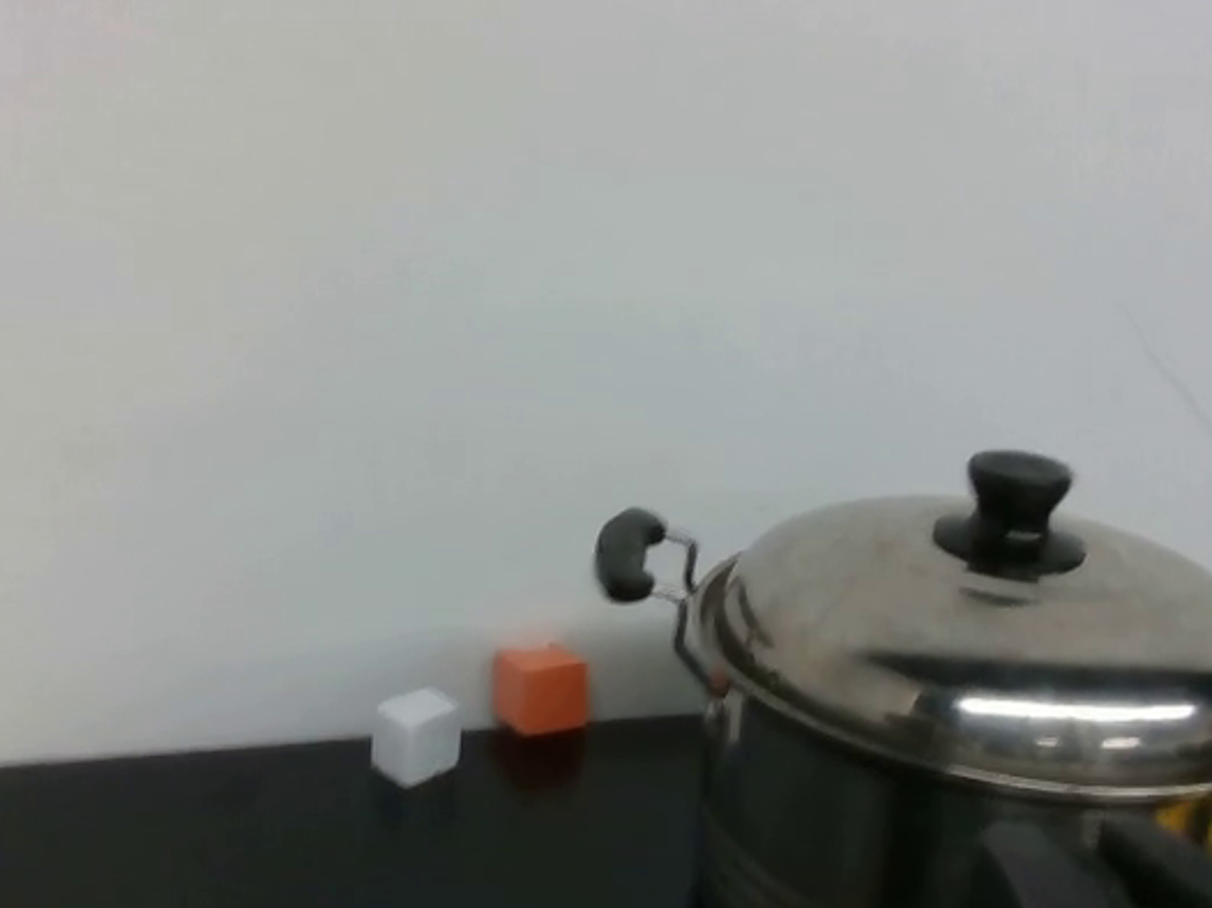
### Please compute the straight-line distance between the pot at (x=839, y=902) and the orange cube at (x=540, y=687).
About 23.8 cm

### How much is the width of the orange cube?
About 4.9 cm

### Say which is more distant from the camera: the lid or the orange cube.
The orange cube

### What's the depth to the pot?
About 48.4 cm

